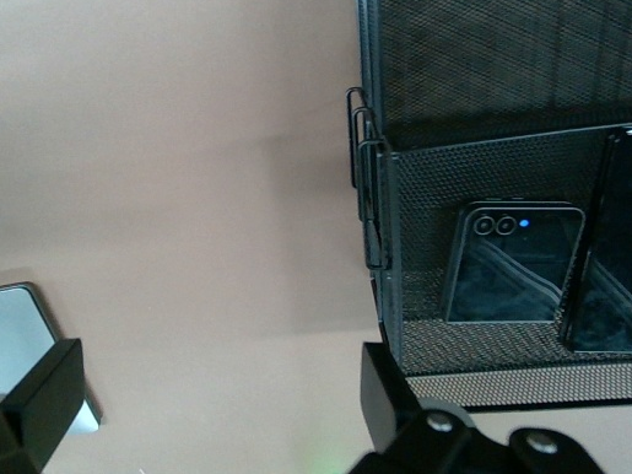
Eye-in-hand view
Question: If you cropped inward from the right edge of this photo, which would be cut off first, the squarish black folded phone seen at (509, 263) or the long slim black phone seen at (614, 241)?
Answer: The long slim black phone

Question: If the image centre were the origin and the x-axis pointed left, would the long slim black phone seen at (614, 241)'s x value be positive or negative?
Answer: Negative

